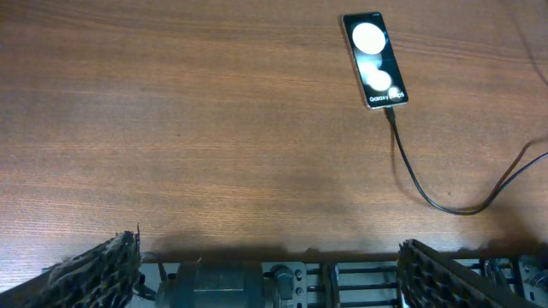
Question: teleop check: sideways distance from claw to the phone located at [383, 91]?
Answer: 169mm right

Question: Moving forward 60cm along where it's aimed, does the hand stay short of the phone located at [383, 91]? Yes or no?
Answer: No

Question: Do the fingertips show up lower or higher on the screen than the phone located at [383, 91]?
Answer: Lower

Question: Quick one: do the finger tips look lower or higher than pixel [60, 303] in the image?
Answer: Higher

